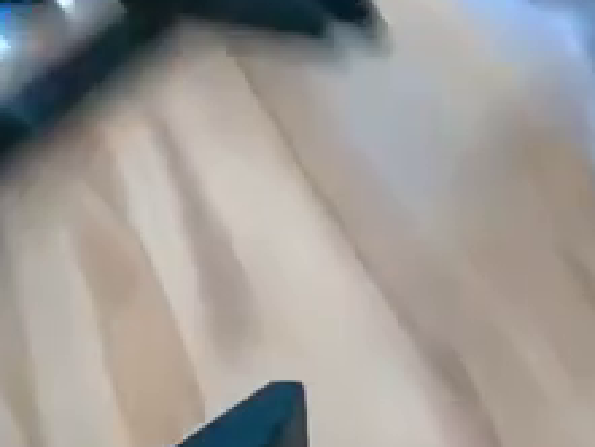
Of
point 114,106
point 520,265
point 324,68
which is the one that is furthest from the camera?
point 114,106

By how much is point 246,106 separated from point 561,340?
0.279m

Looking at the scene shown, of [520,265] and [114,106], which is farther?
[114,106]

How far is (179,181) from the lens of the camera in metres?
0.543

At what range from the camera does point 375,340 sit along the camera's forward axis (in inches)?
15.33

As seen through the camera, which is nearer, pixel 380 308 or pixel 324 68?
pixel 380 308

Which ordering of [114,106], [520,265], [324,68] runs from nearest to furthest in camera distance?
[520,265] → [324,68] → [114,106]

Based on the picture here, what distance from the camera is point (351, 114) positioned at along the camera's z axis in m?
0.493

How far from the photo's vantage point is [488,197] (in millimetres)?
402

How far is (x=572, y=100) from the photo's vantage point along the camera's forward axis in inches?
16.13

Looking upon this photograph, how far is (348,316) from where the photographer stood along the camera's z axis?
1.331 ft

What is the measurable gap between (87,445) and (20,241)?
0.190 m

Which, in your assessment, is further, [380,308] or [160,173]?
[160,173]

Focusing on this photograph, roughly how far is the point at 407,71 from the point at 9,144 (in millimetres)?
305

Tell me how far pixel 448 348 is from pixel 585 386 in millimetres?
65

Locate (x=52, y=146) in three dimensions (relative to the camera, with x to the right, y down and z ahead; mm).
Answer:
(-165, -52, 648)

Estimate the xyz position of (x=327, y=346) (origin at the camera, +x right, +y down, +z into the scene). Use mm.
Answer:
(15, 56, 403)

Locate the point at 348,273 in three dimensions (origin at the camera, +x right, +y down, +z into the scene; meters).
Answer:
(0.026, 0.024, 0.422)

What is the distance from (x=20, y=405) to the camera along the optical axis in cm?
49.6

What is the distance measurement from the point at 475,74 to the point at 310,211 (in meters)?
0.112

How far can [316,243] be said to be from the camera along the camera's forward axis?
44.8 centimetres

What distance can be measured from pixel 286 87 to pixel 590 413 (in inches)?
11.71

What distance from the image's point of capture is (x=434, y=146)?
442 millimetres
